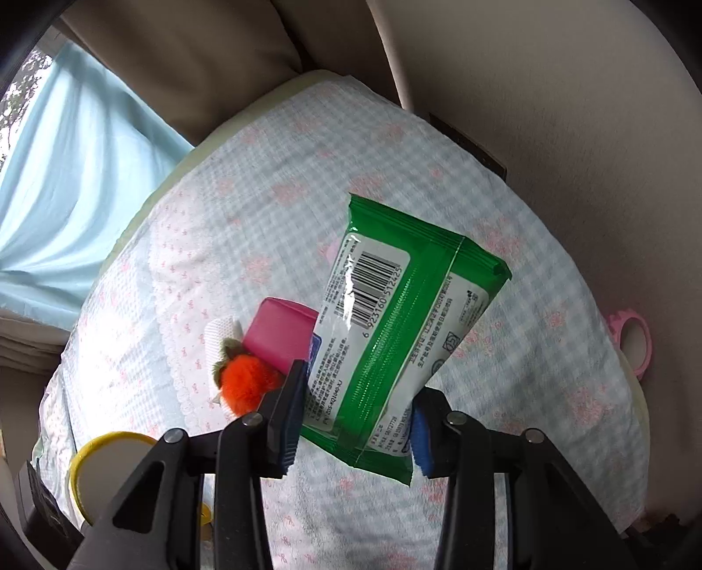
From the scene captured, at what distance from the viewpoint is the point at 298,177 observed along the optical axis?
1.176 feet

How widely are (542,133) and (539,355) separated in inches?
13.47

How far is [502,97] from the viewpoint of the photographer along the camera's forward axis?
0.30 metres

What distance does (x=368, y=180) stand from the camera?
1.042ft

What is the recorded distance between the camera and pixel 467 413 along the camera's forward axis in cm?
22.1

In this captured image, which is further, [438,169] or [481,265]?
[438,169]

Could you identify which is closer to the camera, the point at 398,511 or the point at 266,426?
the point at 266,426

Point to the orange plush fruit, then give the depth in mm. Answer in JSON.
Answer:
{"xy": [246, 386], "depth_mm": 246}

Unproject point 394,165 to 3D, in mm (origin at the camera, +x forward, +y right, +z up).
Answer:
(311, 55, 171)

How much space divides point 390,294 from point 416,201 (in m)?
0.24

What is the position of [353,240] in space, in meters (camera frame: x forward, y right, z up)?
(0.095, 0.001, 0.021)

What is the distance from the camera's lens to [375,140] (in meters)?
0.33

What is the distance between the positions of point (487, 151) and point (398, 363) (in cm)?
54.6

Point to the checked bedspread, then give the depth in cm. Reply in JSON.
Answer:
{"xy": [549, 351], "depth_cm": 20.6}

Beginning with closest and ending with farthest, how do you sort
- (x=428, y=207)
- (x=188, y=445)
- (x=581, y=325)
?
(x=188, y=445) < (x=581, y=325) < (x=428, y=207)

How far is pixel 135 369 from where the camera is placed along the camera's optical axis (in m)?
0.40

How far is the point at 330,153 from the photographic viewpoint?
351 millimetres

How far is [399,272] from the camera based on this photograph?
0.09 metres

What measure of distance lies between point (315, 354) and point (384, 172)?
0.938ft
